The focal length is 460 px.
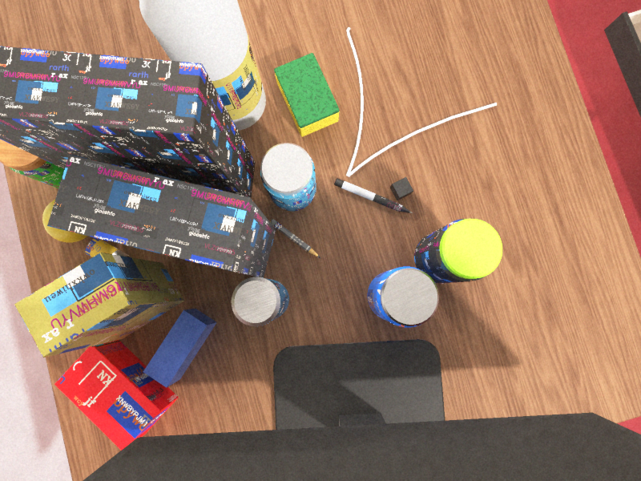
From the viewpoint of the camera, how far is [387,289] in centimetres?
49.2

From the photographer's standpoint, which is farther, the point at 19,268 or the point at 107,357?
the point at 19,268

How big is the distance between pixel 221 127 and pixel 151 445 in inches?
13.30

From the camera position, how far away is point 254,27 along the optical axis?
0.67 meters

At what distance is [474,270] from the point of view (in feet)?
1.59

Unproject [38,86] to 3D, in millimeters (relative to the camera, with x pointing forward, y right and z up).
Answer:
(363, -221, 121)

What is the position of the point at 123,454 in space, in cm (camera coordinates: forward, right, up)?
(46.7, -19.8, -21.5)

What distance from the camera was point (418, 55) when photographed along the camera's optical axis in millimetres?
664

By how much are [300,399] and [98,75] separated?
17.29 inches

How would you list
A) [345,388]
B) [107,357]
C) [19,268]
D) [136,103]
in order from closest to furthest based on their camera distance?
[136,103], [107,357], [345,388], [19,268]

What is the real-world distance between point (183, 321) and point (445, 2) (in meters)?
0.57

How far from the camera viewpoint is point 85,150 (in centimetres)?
43.4

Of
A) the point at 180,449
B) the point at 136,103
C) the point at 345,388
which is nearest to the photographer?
the point at 136,103

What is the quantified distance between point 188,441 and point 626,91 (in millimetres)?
1505

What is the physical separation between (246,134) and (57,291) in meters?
0.32

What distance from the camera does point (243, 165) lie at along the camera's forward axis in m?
0.56

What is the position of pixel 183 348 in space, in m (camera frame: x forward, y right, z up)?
(0.569, -0.169, -0.132)

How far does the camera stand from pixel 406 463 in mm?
400

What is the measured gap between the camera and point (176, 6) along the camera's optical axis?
0.39m

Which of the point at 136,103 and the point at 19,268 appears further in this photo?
the point at 19,268

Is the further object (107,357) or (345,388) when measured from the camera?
(345,388)

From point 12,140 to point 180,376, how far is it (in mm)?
340

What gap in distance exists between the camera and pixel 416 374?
606 millimetres
